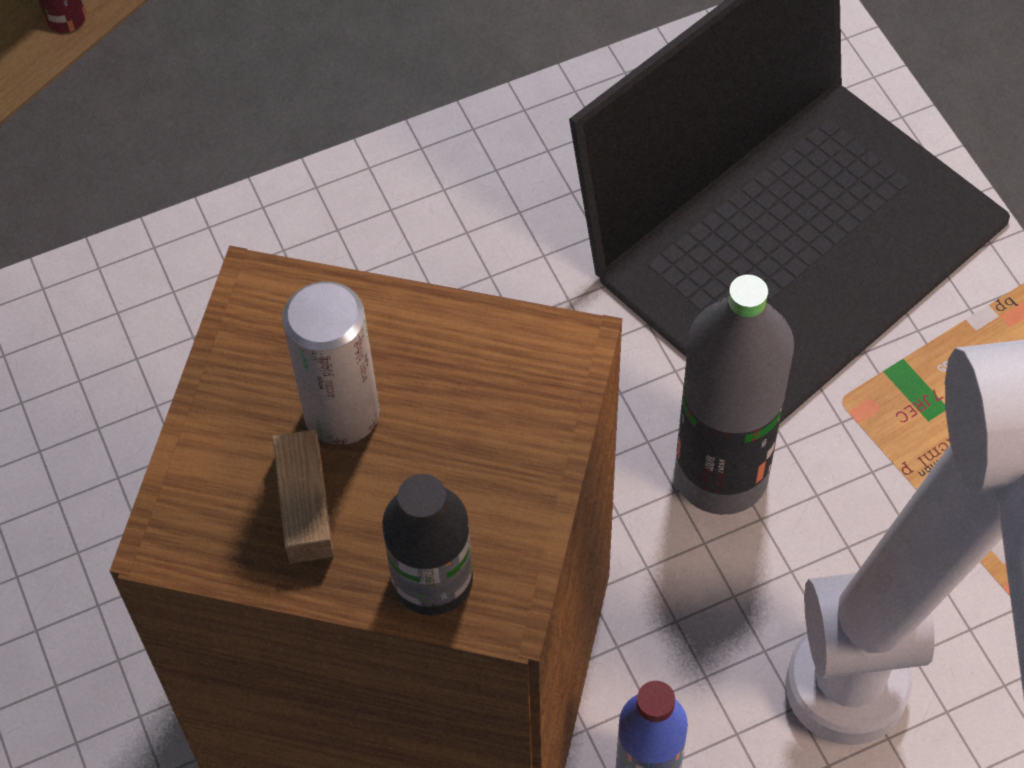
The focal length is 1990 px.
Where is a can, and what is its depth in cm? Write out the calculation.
Pixel: (332, 362)
Edges: (293, 369), (370, 357)
Apparent span = sqrt((370 - 293)**2 + (369 - 357)**2) = 78 px
Actual span ~ 5.1 cm
Distance from the camera = focal length * actual span / apparent span = 1990 * 5.1 / 78 = 130.1 cm
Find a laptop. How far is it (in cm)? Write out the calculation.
Pixel: (768, 188)
Edges: (652, 56), (877, 338)
Apparent span = sqrt((877 - 652)**2 + (338 - 56)**2) = 361 px
Actual span ~ 35.3 cm
Distance from the camera = focal length * actual span / apparent span = 1990 * 35.3 / 361 = 194.6 cm
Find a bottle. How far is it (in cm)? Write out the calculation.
Pixel: (652, 729)
Edges: (619, 724), (687, 724)
Apparent span = 687 - 619 = 68 px
Actual span ~ 5.4 cm
Distance from the camera = focal length * actual span / apparent span = 1990 * 5.4 / 68 = 158.0 cm
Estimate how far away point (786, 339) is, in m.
1.647
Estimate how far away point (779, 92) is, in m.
2.004
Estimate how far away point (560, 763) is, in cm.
165.6
